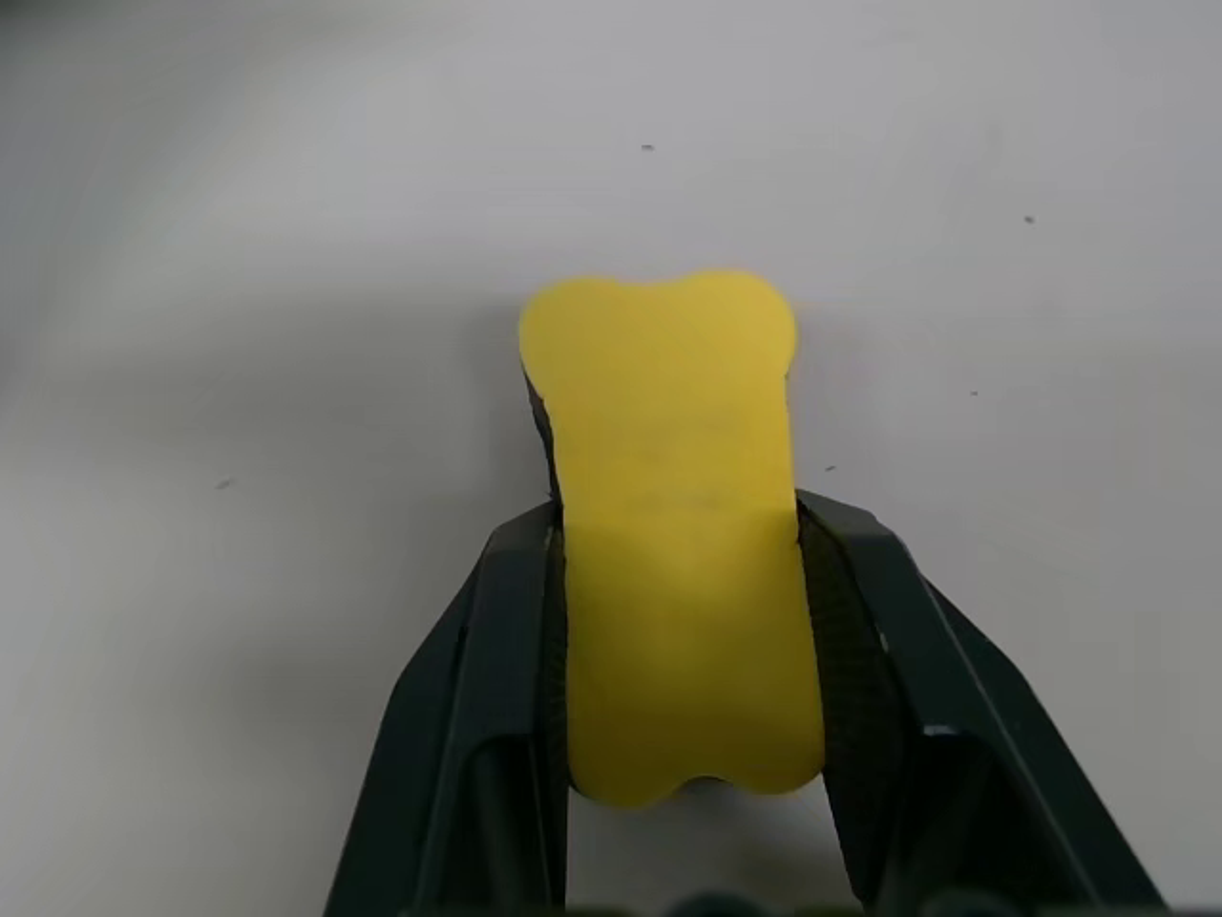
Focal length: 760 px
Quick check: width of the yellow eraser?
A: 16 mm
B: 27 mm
B
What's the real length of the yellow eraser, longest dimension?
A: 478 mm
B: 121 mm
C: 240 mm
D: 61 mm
D
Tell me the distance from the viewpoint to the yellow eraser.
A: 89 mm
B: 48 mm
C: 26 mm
A
